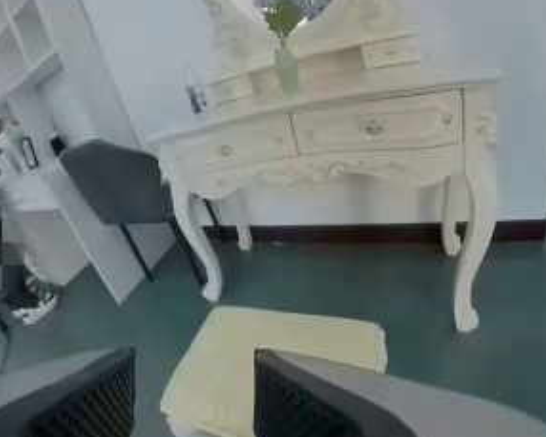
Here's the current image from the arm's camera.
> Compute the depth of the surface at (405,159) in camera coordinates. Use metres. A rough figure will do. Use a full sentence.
The surface at (405,159) lies at roughly 0.67 metres from the camera.
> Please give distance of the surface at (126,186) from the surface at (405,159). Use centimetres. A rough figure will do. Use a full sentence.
The surface at (126,186) and the surface at (405,159) are 89 centimetres apart.
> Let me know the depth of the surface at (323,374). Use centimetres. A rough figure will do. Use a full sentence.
From the lens, the surface at (323,374) is about 9 centimetres away.
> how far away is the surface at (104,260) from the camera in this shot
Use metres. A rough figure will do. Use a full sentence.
Looking through the camera, the surface at (104,260) is about 1.20 metres away.
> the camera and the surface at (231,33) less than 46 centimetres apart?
No
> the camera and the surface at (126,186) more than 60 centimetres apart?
Yes
